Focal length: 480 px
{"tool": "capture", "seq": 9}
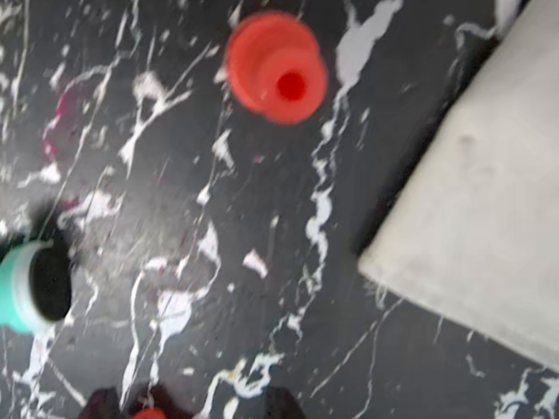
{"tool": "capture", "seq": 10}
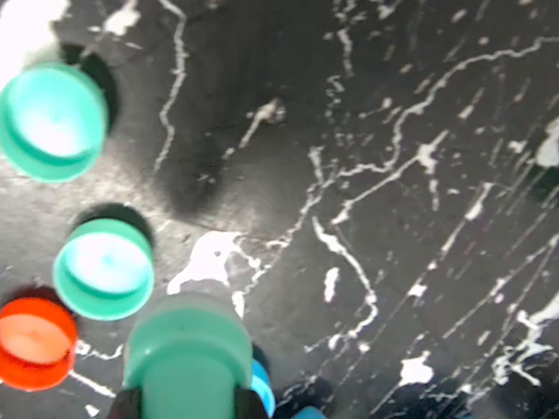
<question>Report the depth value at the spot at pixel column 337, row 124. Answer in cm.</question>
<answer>12.3</answer>
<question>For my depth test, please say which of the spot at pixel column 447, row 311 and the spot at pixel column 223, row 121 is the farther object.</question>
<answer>spot at pixel column 447, row 311</answer>
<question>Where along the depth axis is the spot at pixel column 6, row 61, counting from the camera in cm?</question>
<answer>10.1</answer>
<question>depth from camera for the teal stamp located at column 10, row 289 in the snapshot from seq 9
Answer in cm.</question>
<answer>13.7</answer>
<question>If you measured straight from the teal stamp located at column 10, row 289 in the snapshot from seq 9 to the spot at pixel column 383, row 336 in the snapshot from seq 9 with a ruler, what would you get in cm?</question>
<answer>13.7</answer>
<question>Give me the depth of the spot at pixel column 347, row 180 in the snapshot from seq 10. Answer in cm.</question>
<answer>13.1</answer>
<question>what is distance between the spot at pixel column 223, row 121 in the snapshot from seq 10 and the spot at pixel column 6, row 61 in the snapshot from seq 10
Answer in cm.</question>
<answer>5.4</answer>
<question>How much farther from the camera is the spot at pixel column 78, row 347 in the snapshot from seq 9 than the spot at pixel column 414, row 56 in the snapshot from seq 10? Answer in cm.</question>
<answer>6.0</answer>
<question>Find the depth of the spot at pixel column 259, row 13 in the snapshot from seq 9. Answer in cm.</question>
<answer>14.1</answer>
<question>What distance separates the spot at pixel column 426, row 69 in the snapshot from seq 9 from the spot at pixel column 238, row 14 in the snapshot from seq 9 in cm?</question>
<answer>6.3</answer>
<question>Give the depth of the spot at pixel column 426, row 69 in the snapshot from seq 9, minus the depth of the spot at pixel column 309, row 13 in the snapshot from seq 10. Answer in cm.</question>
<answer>5.0</answer>
